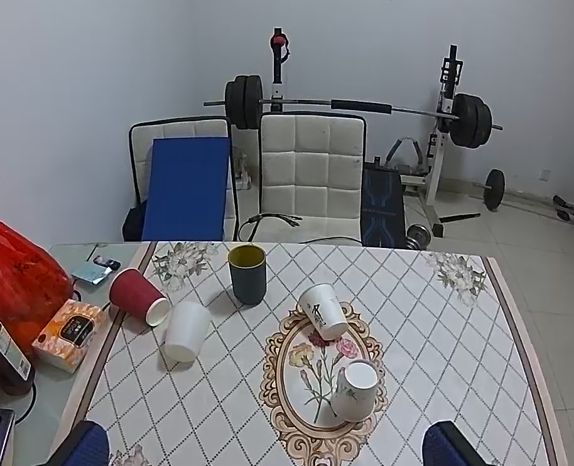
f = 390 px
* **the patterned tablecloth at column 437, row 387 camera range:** 0.60 meters
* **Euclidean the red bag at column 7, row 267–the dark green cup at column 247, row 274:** 0.48 meters
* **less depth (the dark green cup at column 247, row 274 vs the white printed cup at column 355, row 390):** The white printed cup
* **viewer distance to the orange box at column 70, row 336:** 0.61 meters
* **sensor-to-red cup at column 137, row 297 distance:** 0.68 meters
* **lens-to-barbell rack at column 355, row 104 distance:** 2.11 meters
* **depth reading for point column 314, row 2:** 2.01 meters
